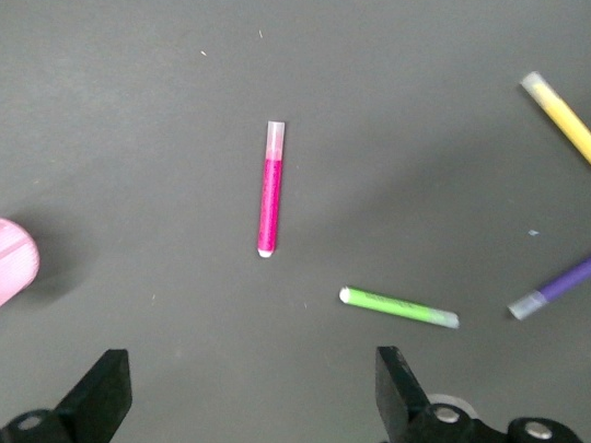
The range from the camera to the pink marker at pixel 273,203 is 42 cm.
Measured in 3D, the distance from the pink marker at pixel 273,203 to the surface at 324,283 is 10 cm.
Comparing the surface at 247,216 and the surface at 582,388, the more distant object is the surface at 582,388.
